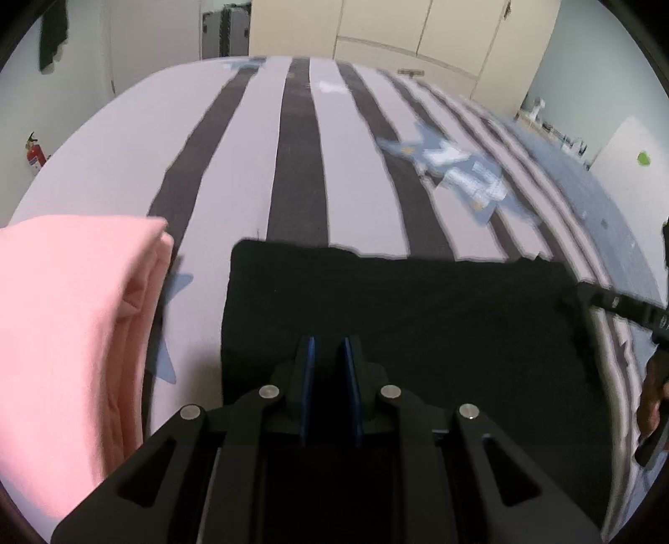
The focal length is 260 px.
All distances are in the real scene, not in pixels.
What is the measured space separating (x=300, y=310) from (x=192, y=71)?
1.948 feet

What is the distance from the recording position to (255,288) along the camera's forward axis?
0.428 feet

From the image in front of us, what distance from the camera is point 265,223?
0.547 feet

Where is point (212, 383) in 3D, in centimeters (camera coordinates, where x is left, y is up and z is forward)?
(5.7, -5.5, 10.8)

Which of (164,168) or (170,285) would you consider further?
(164,168)

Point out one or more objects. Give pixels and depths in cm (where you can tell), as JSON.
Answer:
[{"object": "folded pink garment", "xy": [62, 334]}, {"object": "fire extinguisher", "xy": [33, 154]}, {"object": "black garment", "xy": [397, 301], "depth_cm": 13.9}, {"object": "striped bed cover", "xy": [259, 167], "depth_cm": 20.0}]

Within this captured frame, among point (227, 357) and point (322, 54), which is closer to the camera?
point (227, 357)

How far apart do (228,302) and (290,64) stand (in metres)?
0.546

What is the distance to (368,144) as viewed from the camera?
246mm

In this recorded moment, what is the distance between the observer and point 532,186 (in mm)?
298

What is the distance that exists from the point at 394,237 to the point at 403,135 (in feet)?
0.595

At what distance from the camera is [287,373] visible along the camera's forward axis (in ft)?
0.280

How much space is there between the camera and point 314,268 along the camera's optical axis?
0.465 feet

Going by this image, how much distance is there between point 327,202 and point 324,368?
0.121 meters

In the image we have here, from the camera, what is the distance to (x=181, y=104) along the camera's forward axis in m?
0.270

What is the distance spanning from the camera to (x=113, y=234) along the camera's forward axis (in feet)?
0.297

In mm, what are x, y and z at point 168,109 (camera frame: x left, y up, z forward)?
(231, 232, 260)

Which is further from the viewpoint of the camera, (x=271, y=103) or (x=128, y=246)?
(x=271, y=103)
